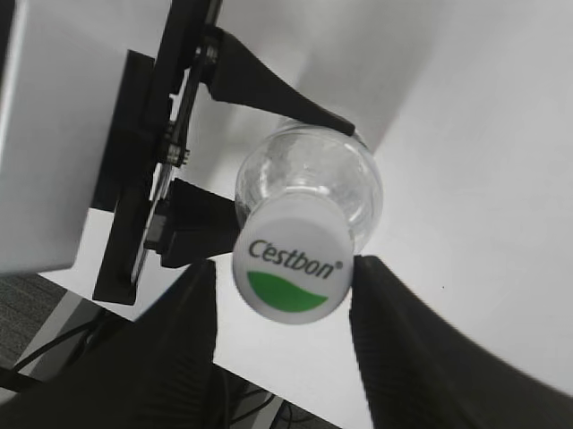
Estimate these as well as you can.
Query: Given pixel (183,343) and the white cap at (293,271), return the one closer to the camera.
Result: Pixel (183,343) is nearer.
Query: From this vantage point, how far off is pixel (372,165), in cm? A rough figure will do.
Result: It's about 18 centimetres away.
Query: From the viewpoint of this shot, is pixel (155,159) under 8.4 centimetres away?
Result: No
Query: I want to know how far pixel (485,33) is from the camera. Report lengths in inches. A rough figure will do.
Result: Estimated at 10 inches.
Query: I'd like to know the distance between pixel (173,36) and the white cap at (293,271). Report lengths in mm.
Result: I'd say 110 millimetres.
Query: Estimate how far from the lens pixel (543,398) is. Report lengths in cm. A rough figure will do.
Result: Maybe 6 centimetres.
